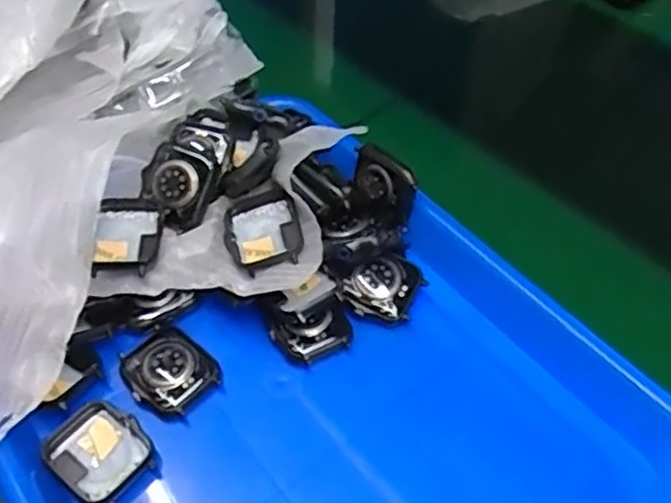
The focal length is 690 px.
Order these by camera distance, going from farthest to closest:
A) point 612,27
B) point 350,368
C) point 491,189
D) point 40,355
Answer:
point 491,189 → point 612,27 → point 350,368 → point 40,355

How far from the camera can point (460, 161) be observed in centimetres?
97.3

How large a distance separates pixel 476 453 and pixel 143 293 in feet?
0.582

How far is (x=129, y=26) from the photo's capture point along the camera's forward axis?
1.298 feet

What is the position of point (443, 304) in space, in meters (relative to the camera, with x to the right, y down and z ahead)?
(0.057, 0.028, 0.363)

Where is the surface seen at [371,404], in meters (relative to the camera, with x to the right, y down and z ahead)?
(0.018, 0.075, 0.337)

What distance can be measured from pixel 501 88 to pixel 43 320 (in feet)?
2.345

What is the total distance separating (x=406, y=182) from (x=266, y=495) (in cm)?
17.3

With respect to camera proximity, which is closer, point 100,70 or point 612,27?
point 100,70

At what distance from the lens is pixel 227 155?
371 mm

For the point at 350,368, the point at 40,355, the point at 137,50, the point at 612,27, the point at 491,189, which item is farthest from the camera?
the point at 491,189

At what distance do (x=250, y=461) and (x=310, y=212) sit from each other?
124 millimetres

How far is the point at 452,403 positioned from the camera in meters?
0.339

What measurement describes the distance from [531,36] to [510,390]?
0.631 meters

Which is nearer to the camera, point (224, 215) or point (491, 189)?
point (224, 215)

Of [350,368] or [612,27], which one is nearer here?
[350,368]

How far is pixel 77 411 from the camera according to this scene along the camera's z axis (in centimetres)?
32.3

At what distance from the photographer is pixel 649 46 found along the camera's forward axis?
0.843m

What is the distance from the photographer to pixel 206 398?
33.5 cm

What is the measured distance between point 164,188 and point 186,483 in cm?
14.9

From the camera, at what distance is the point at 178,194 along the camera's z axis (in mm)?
361

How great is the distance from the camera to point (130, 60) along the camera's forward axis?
38.8cm

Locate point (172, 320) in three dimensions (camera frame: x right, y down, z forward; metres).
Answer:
(-0.085, 0.036, 0.361)
